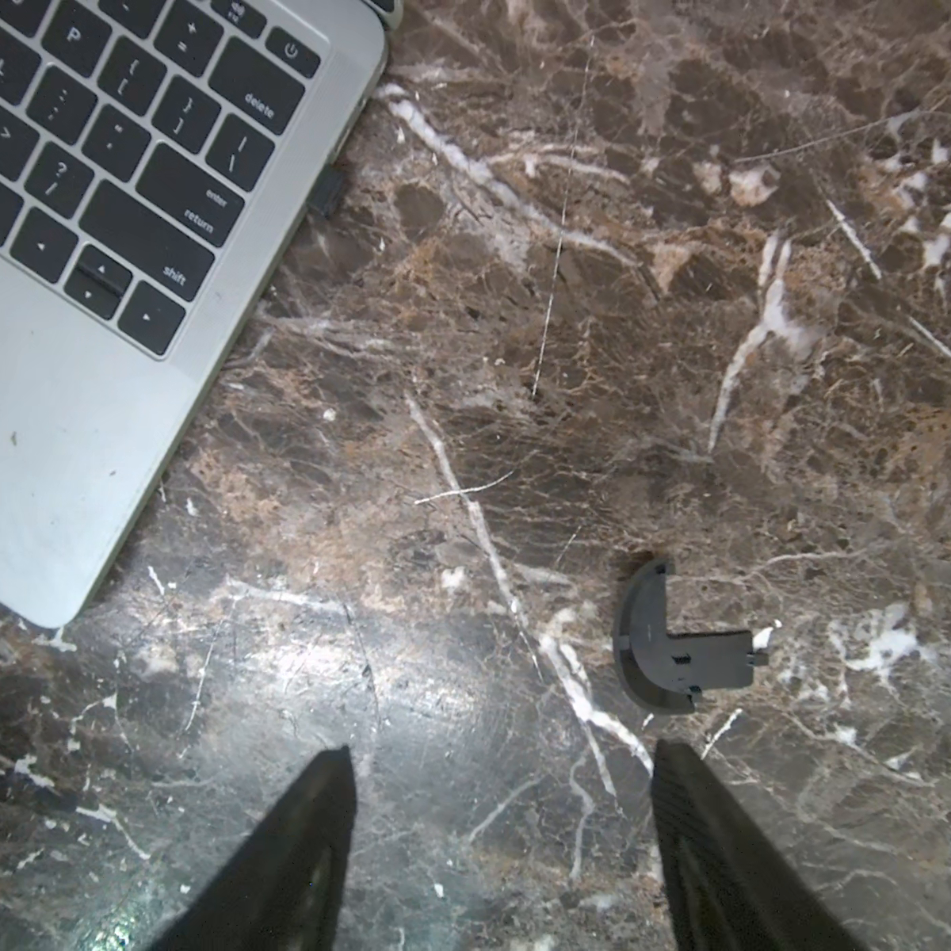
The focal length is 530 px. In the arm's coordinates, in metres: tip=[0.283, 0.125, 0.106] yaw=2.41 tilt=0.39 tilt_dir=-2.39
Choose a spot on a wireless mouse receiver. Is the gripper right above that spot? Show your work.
Wireless mouse receiver: at (329, 190)
Where the gripper would land: (497, 604)
Gap right in the picture ~ -0.053 m
Gap up in the picture ~ 0.127 m
Picture right, in the arm's axes = (cos(yaw), sin(yaw)) = (cos(2.41), sin(2.41)) = (-0.744, 0.668)
Picture up, in the arm's axes = (-sin(yaw), cos(yaw)) = (-0.668, -0.744)
Move = gap right * picture right + gap up * picture up = -0.053 * (-0.744, 0.668) + 0.127 * (-0.668, -0.744) = (-0.045, -0.130) m
Goal = tip + move = (0.283, 0.125) + (-0.045, -0.130) = (0.238, -0.005) m
Length of the move = sqrt((-0.045)**2 + (-0.130)**2) = 0.138 m
Lined up (within 0.02 m)? 0.138 >= 0.02, so no
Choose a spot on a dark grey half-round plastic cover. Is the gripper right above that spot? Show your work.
Dark grey half-round plastic cover: at (675, 650)
Where the gripper would land: (497, 604)
Gap right in the picture ~ 0.064 m
Gap up in the picture ~ -0.016 m
Picture right, in the arm's axes = (cos(yaw), sin(yaw)) = (cos(2.41), sin(2.41)) = (-0.744, 0.668)
Picture up, in the arm's axes = (-sin(yaw), cos(yaw)) = (-0.668, -0.744)
Move = gap right * picture right + gap up * picture up = 0.064 * (-0.744, 0.668) + (-0.016) * (-0.668, -0.744) = (-0.037, 0.055) m
Goal = tip + move = (0.283, 0.125) + (-0.037, 0.055) = (0.246, 0.180) m
Length of the move = sqrt((-0.037)**2 + 0.055**2) = 0.066 m
Lined up (within 0.02 m)? 0.066 >= 0.02, so no
